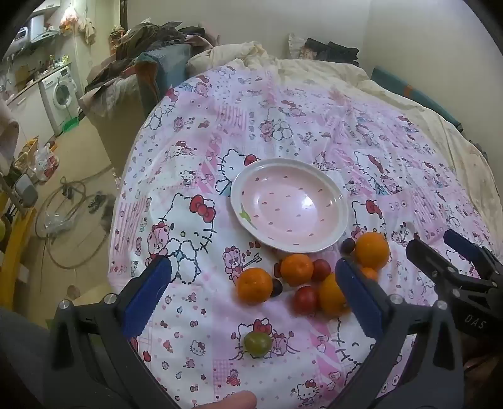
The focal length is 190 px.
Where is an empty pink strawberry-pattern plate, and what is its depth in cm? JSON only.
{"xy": [289, 176], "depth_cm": 37.2}
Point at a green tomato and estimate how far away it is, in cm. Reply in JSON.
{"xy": [258, 343], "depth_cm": 16.7}
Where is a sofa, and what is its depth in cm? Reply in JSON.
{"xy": [151, 59], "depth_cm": 31.8}
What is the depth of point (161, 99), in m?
0.411
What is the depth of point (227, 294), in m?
0.217
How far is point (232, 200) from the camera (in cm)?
29.2
